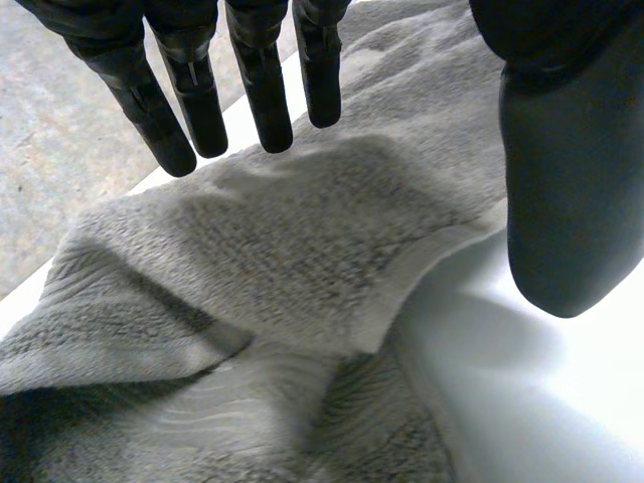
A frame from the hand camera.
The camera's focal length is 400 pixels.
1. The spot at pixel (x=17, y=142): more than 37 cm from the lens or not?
yes
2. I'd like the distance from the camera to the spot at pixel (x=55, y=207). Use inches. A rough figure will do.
23 in
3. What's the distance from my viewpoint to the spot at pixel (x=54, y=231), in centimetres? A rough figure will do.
60 cm
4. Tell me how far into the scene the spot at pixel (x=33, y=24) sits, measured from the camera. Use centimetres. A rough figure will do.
54 cm
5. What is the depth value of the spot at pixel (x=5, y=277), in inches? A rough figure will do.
23 in
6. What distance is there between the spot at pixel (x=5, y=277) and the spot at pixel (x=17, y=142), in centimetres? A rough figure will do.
20 cm
